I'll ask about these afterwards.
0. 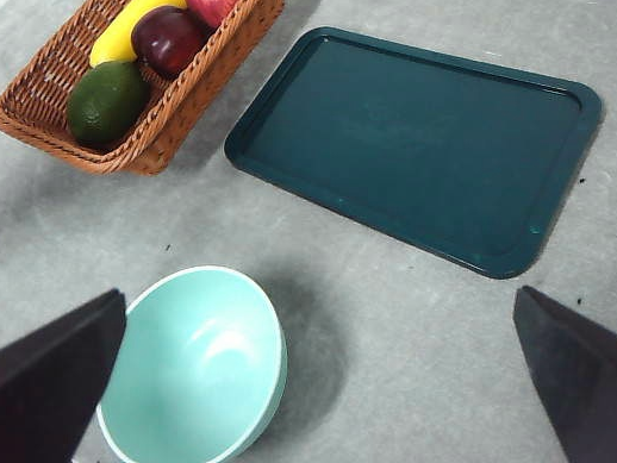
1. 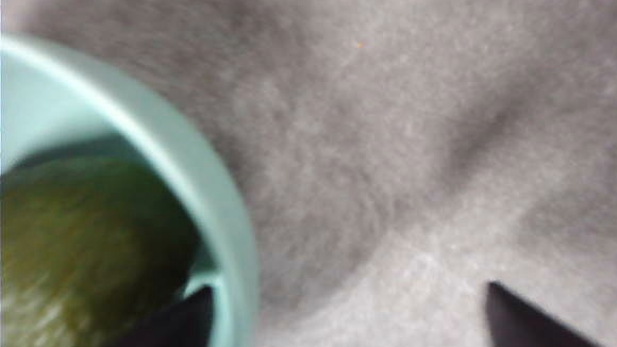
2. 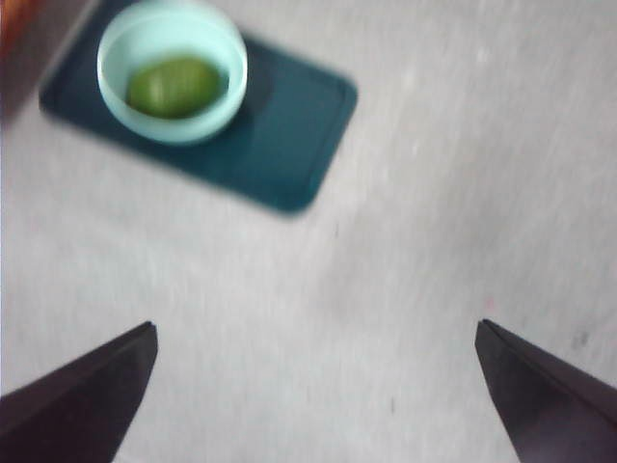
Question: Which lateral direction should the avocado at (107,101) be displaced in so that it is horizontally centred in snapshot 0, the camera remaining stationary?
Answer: right

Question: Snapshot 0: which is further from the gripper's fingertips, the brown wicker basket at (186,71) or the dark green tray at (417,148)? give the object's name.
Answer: the brown wicker basket

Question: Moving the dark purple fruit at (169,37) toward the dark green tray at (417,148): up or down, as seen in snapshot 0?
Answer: down

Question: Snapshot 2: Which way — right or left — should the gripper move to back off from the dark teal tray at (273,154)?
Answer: right

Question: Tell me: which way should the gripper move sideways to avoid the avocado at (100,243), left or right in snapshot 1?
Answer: right

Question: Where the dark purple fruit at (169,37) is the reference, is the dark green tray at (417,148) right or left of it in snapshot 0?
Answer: right

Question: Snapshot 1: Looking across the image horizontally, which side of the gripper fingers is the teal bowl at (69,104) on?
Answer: left

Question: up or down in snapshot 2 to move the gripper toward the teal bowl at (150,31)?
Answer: up

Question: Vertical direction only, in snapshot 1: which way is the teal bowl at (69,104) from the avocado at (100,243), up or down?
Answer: up

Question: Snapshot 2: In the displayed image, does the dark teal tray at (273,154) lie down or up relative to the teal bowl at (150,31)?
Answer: down

